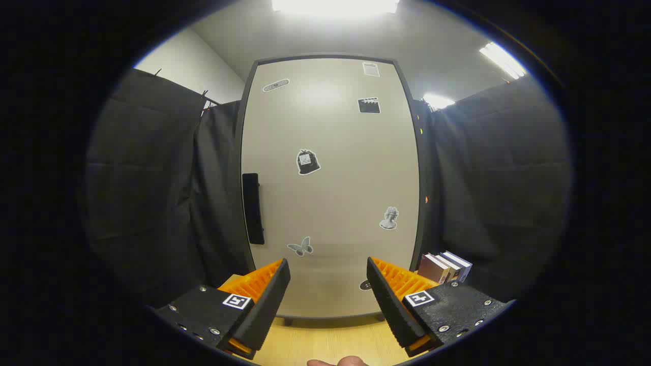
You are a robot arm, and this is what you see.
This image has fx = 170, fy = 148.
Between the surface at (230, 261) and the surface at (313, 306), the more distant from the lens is the surface at (230, 261).
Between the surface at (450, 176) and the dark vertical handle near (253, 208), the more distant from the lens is the surface at (450, 176).
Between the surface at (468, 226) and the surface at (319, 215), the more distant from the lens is the surface at (468, 226).
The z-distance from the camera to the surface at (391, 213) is twenty-nine centimetres.
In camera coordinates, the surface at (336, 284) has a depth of thirty centimetres.
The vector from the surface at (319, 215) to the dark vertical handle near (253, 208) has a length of twelve centimetres.
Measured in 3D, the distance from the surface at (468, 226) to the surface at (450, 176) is thirty-six centimetres.
